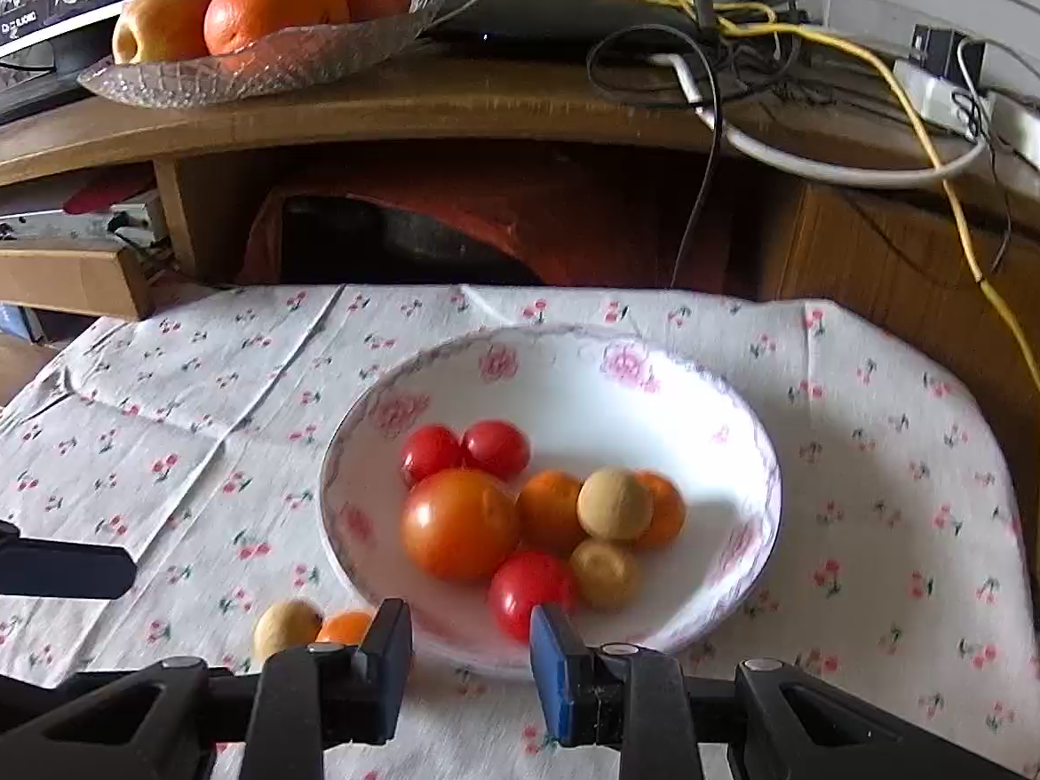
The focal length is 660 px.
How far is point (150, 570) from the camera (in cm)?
26.3
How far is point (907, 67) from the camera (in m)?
0.363
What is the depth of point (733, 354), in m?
0.313
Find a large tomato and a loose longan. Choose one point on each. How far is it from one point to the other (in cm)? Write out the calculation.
Large tomato: pixel (461, 524), depth ≈ 22.1 cm
Loose longan: pixel (285, 626), depth ≈ 21.6 cm
Difference across the image ≈ 7.0 cm
Depth difference = 22.1 - 21.6 = 0.5 cm
Distance = √(difference across the image² + depth difference²) = √(7.0² + 0.5²) = 7.0 cm
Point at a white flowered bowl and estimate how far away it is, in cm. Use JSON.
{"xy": [554, 345], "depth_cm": 30.6}
